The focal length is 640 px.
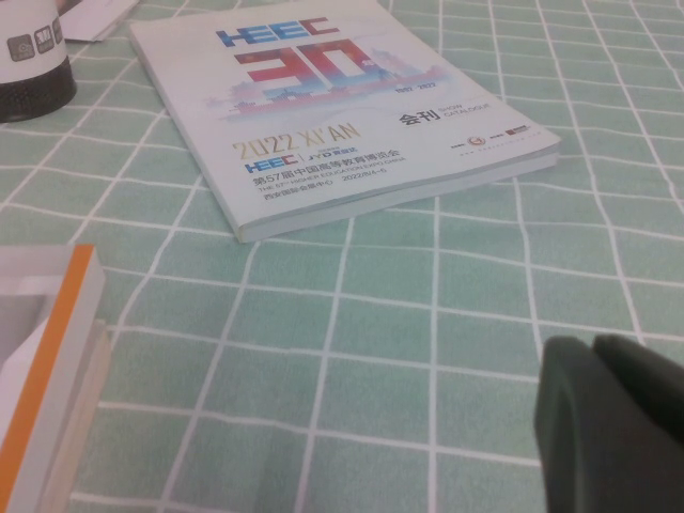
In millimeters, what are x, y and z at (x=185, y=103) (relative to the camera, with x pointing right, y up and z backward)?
(-99, 107, -433)

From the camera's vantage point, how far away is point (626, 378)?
0.10m

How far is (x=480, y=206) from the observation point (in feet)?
1.23

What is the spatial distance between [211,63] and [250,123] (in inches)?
3.67

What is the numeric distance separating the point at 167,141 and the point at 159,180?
43 millimetres

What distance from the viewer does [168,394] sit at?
266mm

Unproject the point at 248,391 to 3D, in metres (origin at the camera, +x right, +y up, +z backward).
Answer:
(-0.035, -0.053, -0.268)

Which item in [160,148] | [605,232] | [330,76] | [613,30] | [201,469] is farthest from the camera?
[613,30]

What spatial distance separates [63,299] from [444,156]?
235 millimetres

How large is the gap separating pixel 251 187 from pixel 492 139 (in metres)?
0.16

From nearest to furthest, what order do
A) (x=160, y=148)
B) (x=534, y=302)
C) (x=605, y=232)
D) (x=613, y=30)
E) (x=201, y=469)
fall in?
(x=201, y=469)
(x=534, y=302)
(x=605, y=232)
(x=160, y=148)
(x=613, y=30)

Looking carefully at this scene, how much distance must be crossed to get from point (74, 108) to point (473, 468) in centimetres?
35.6

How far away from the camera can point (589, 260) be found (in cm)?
34.0

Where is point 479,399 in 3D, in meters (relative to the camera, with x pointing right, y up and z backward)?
(0.061, -0.056, -0.270)

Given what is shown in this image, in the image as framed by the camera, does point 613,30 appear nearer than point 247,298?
No

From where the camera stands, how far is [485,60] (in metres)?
0.53

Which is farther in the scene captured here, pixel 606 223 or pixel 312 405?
pixel 606 223

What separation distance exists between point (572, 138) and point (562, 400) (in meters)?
0.37

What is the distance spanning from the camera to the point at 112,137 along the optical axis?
0.42 metres

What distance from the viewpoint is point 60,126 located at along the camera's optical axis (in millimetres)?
428

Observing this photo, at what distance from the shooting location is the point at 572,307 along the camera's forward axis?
0.31 metres

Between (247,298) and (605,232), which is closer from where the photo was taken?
(247,298)

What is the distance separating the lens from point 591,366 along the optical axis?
0.10 meters
